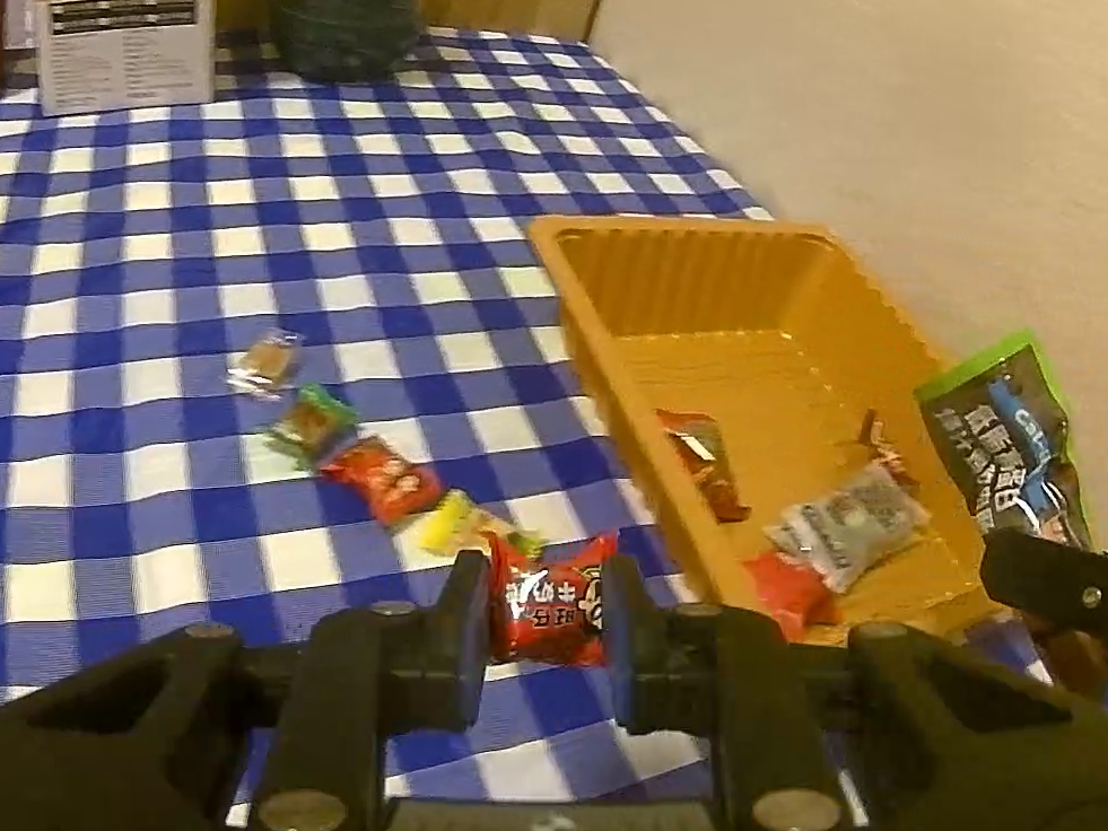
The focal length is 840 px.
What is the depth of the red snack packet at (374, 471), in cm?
37.2
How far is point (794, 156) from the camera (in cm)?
62.3
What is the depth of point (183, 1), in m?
0.522
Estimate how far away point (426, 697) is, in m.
0.091
